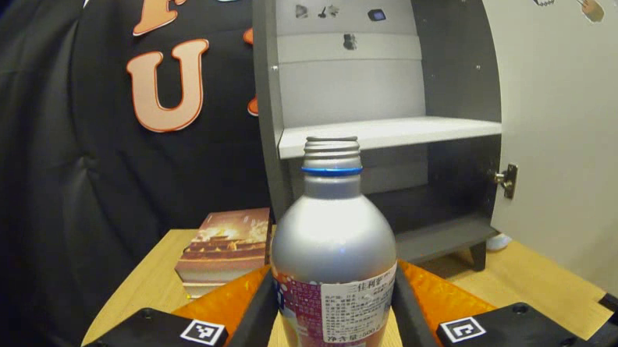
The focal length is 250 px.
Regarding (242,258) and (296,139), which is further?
(242,258)

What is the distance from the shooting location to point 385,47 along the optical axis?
52.9 centimetres

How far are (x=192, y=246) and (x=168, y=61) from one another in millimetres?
670

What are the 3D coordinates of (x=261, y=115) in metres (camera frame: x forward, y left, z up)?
(0.272, 0.055, 0.073)

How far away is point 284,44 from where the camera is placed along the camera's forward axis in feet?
1.679

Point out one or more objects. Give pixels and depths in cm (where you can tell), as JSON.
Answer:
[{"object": "wooden table", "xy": [535, 279]}, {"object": "silver bottle", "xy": [334, 242], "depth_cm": 9.9}, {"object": "book", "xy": [225, 242], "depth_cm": 49.0}, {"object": "grey cabinet", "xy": [379, 64], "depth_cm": 54.1}]

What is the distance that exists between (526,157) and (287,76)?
1.683 ft

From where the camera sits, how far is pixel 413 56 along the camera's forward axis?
1.760 feet

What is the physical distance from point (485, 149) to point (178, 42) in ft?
3.081

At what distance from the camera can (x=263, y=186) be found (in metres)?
0.819

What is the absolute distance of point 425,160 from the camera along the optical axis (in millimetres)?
581

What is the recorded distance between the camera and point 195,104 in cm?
72.1

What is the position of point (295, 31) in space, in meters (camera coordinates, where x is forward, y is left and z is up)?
(0.509, 0.041, 0.384)

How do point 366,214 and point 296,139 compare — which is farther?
point 296,139

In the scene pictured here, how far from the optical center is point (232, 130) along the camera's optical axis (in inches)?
29.71

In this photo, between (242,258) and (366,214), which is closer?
(366,214)

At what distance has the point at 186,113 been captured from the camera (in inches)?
28.58

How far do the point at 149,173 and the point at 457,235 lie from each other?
0.938m
